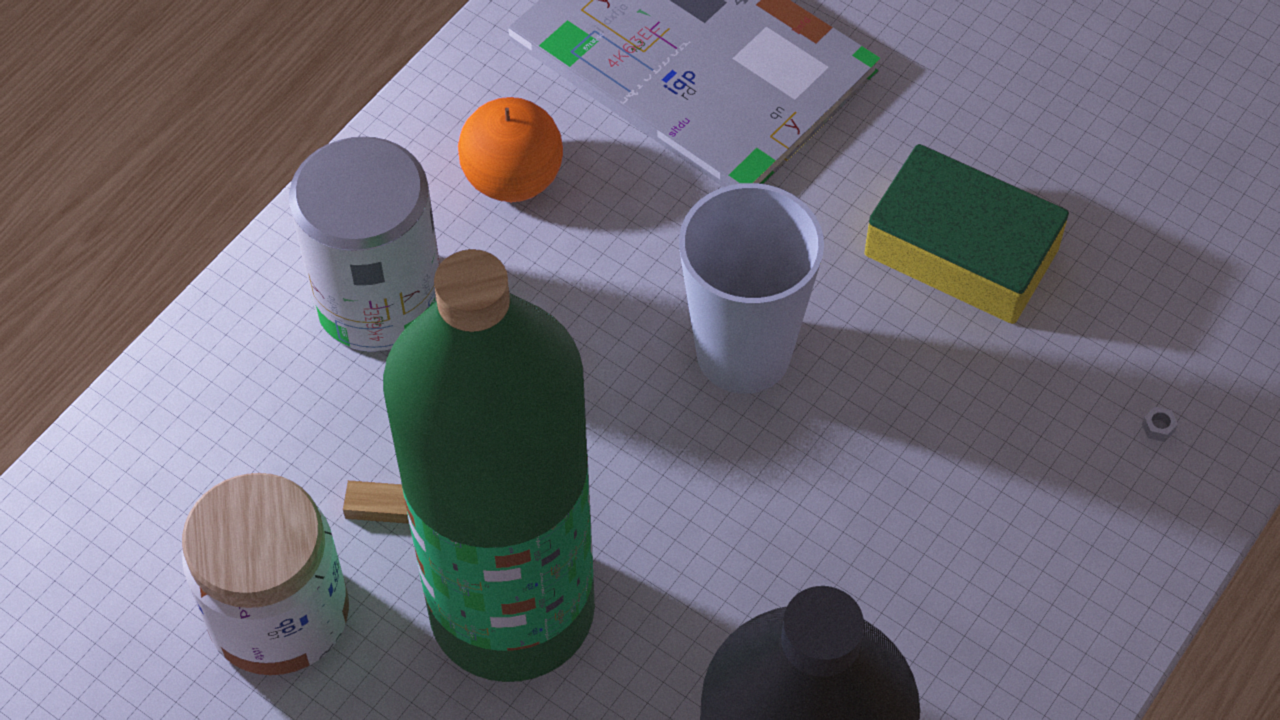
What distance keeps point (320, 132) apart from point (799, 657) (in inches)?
64.20

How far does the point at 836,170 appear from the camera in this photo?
1.312 meters

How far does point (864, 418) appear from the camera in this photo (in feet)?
4.015

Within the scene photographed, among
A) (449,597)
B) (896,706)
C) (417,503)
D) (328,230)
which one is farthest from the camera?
(328,230)

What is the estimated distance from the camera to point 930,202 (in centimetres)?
125.3

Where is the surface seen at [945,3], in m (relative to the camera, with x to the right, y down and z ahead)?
(0.191, -0.222, 1.379)

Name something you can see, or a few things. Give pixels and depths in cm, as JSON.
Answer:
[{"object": "block", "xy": [375, 502], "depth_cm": 118.5}, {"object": "sponge", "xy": [965, 233], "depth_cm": 124.2}]

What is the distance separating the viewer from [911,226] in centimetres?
124.5

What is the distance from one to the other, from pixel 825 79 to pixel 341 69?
3.829 feet

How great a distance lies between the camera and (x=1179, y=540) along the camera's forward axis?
1.184m

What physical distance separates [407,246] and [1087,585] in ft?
1.321

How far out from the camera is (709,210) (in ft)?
3.847

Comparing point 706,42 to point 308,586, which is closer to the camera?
point 308,586

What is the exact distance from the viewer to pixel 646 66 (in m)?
1.337

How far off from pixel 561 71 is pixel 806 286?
0.279 m

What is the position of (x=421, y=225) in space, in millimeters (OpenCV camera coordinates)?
(-116, -71, 1174)

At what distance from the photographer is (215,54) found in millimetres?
2416

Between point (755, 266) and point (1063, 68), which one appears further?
point (1063, 68)
